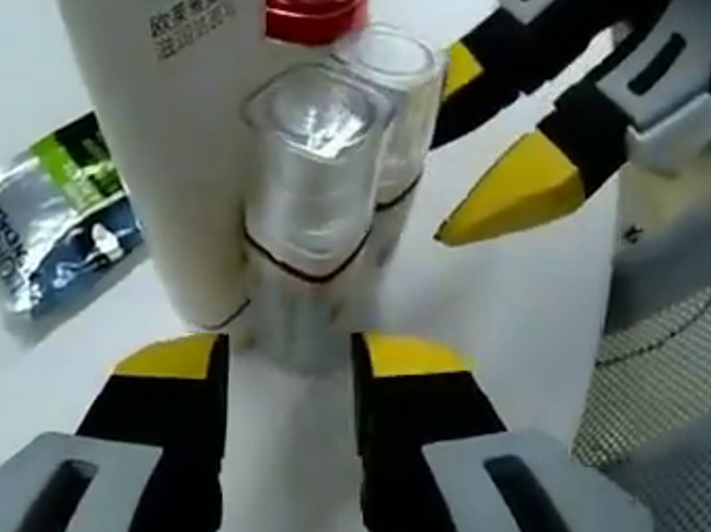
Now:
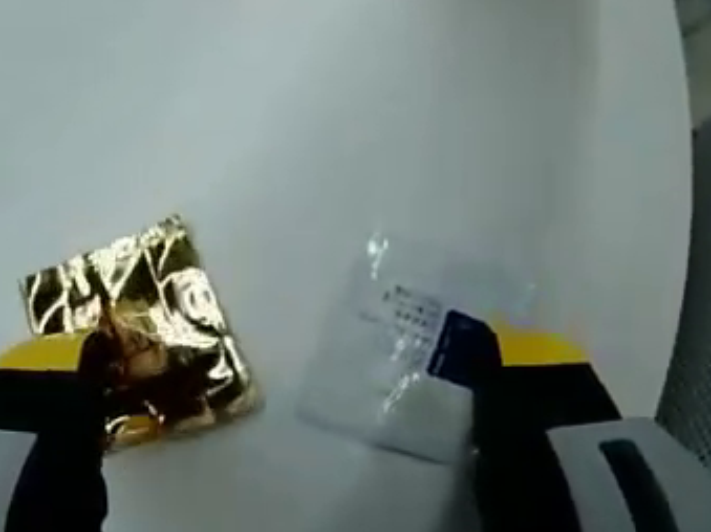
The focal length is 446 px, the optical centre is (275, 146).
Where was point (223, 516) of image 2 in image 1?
out of view
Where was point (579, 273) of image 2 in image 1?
out of view
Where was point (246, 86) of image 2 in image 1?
out of view
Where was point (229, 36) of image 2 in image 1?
out of view
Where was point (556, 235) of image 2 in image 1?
out of view
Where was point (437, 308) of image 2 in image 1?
out of view
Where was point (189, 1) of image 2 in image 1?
out of view
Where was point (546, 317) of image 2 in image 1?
out of view
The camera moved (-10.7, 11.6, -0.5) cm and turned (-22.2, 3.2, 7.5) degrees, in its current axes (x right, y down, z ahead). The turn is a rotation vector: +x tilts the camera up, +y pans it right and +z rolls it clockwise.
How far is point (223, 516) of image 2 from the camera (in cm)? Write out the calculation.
In image 1: out of view, so can't triangulate
Depth by eye ≈ 9.6 cm
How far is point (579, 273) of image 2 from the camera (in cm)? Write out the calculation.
In image 1: out of view, so can't triangulate
Depth by eye ≈ 12.5 cm
